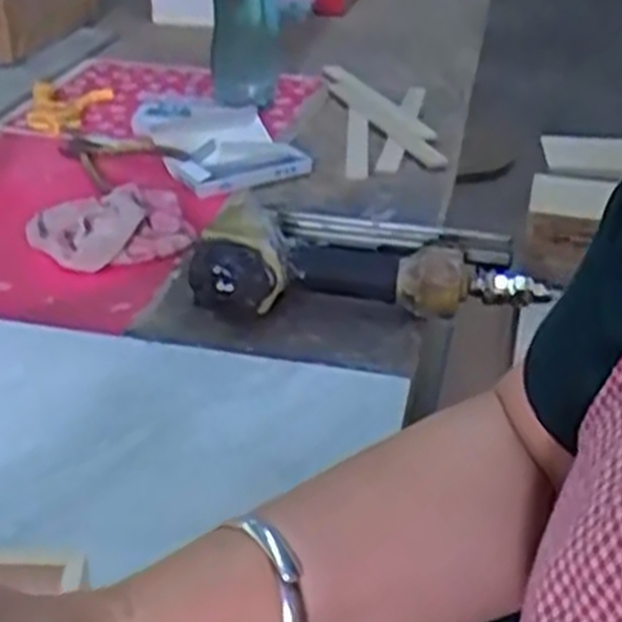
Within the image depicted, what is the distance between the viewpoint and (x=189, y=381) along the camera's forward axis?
1.991 feet

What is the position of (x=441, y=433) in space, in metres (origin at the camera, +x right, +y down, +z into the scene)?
(0.053, 0.050, 0.385)

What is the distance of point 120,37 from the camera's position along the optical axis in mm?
1359

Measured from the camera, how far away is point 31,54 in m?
1.259

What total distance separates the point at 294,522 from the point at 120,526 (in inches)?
6.95

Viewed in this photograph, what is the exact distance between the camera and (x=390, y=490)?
1.184 feet

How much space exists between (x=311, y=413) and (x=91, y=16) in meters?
1.041

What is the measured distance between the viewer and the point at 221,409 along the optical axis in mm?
585

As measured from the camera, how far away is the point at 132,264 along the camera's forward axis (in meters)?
0.770

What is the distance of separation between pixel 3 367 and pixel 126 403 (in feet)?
0.299

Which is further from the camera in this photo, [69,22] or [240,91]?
[69,22]

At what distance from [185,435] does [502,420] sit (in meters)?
0.235

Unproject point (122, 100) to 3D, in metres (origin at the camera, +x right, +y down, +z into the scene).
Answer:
(-0.229, -0.255, 1.133)

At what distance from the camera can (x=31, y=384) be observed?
1.944 ft

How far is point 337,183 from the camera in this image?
93.4cm

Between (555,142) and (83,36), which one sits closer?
(555,142)

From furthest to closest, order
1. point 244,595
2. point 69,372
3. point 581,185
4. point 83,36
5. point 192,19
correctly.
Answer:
point 192,19 > point 83,36 > point 581,185 > point 69,372 > point 244,595

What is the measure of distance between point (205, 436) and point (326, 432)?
0.241 ft

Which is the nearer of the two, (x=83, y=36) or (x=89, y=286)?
(x=89, y=286)

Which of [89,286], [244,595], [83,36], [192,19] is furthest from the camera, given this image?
[192,19]

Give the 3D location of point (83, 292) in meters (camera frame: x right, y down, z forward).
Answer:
(-0.181, -0.015, 0.741)

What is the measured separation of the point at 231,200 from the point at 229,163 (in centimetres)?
9.0

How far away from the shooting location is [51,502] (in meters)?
0.502
